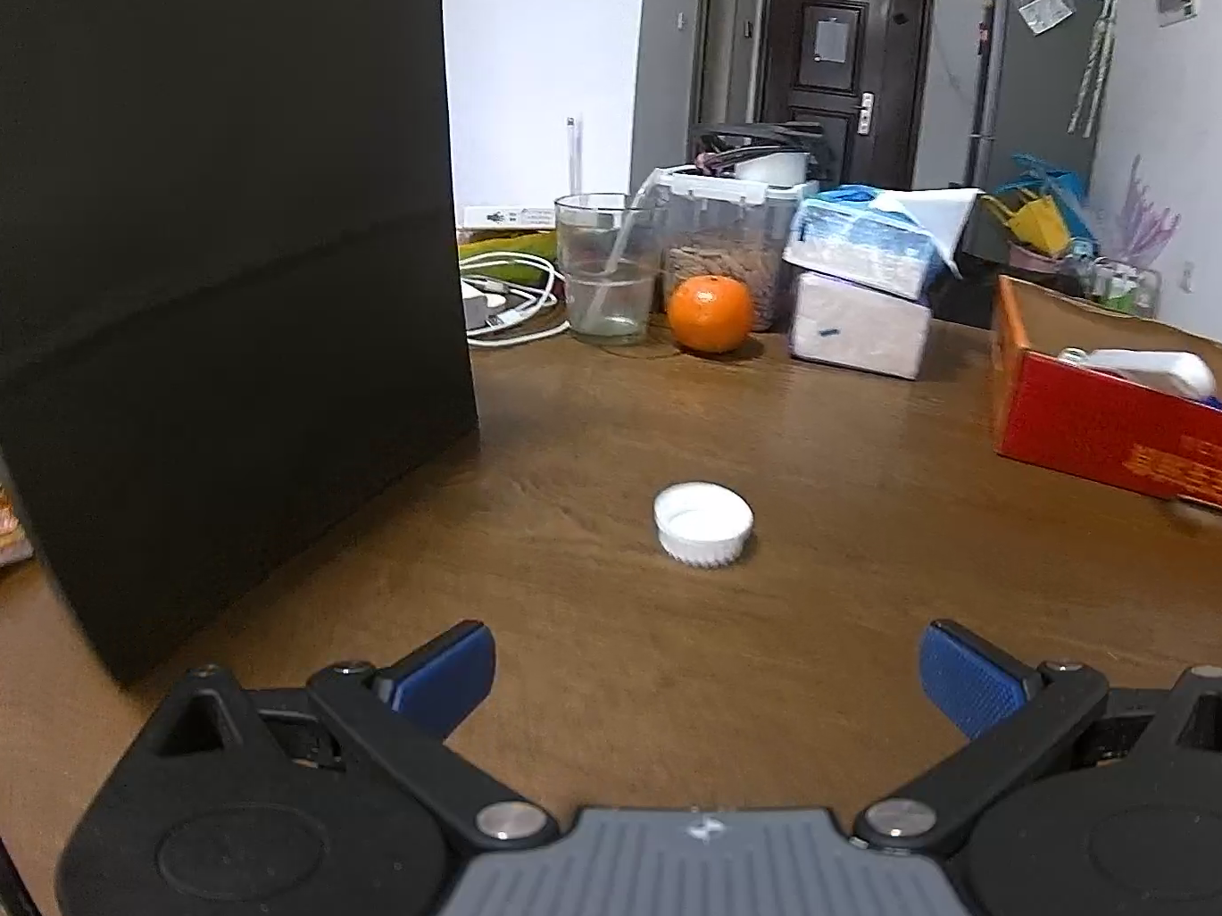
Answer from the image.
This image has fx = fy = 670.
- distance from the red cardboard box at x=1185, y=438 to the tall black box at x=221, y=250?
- 49.8 cm
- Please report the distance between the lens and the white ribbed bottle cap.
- 28.3 cm
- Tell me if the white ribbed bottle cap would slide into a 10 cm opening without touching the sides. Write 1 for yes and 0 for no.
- 1
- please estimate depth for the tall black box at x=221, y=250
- 19.0 cm
